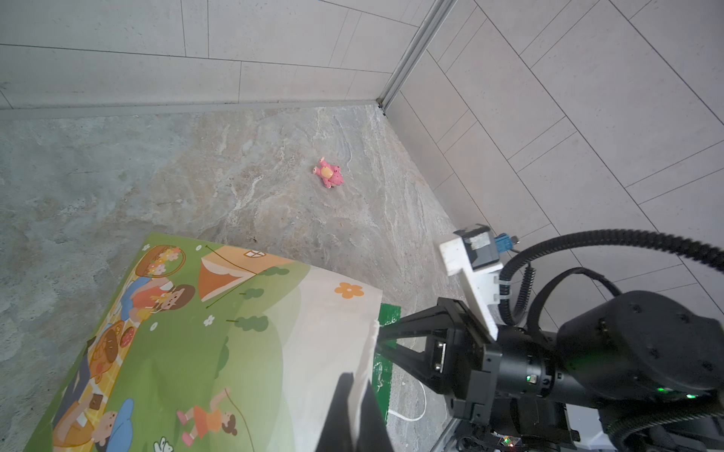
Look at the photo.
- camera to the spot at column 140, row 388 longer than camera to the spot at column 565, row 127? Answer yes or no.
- no
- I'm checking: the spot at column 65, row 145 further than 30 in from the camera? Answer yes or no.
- no
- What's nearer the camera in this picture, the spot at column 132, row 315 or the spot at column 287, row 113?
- the spot at column 132, row 315
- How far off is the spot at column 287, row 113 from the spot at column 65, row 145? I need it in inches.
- 14.4 in
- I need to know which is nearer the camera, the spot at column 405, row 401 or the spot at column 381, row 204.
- the spot at column 405, row 401
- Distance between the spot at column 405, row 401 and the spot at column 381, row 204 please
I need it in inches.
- 14.6 in
